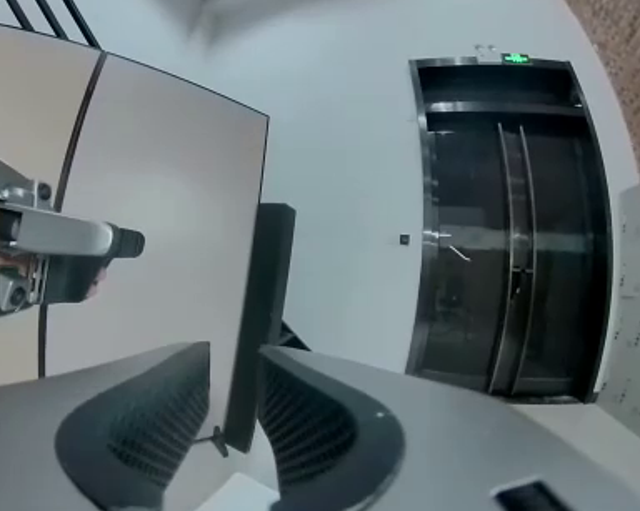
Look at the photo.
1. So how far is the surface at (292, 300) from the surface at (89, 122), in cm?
229.6
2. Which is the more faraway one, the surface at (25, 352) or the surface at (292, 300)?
surface at (292, 300)
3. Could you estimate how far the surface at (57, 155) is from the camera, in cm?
51.7
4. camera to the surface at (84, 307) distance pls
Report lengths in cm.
65.6
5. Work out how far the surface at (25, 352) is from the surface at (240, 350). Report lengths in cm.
95.0
